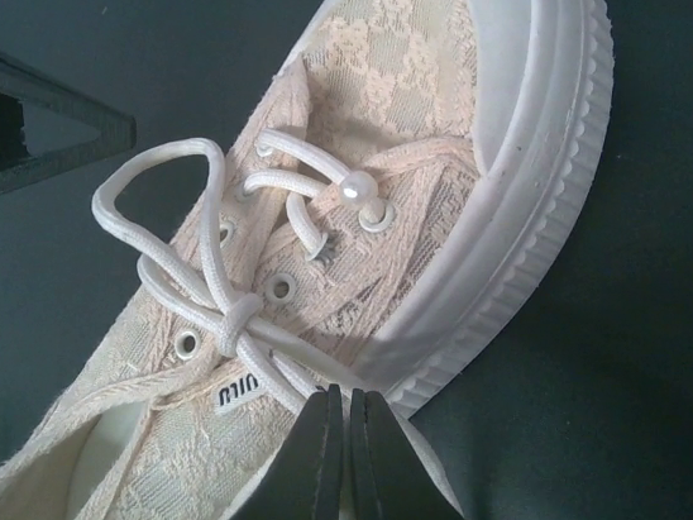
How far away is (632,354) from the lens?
127 mm

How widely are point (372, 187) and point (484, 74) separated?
0.037 m

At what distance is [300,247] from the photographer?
13.5 cm

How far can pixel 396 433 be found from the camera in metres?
0.071

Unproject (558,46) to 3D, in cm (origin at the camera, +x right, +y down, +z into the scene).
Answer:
(4.7, -4.8, 10.9)

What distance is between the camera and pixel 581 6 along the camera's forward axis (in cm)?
11.1

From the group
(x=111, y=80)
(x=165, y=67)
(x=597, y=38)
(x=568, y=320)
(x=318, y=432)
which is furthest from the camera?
(x=111, y=80)

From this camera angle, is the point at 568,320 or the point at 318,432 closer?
the point at 318,432

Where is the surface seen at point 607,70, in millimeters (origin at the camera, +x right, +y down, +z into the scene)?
(65, -47, 122)

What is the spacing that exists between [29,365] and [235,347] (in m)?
0.249

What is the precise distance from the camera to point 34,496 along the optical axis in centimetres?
15.2

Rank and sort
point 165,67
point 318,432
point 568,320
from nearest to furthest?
point 318,432 → point 568,320 → point 165,67

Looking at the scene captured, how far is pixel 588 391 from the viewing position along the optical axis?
0.131 meters

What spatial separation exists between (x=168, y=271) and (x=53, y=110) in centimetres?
13.7

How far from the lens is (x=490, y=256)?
122 millimetres

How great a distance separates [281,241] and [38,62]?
1.279ft

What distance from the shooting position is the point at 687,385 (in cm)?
12.0

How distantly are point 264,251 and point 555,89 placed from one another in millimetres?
84

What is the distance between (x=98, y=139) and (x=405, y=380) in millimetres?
184

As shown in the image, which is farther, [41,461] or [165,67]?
[165,67]

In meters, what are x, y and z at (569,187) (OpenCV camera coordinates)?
(0.056, -0.018, 0.125)

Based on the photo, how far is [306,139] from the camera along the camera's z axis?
147mm

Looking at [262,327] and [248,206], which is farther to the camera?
[248,206]
